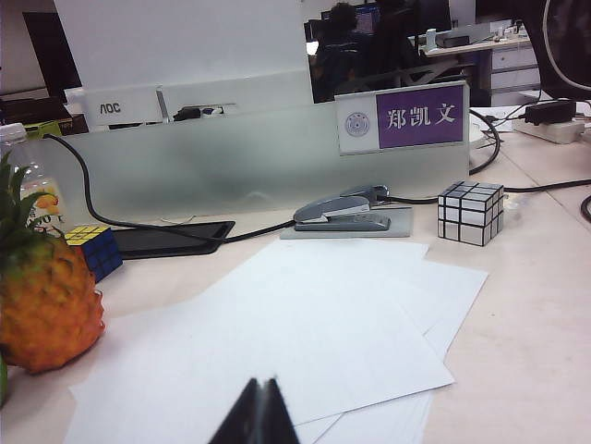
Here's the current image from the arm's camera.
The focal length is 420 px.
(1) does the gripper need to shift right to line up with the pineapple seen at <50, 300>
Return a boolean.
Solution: false
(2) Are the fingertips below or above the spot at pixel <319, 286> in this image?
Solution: below
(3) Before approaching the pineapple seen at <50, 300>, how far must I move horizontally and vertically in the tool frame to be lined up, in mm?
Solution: 219mm left, 175mm down
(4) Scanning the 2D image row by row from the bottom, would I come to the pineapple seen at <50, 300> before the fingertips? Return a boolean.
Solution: false
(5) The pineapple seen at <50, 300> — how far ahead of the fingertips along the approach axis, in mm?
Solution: ~217mm
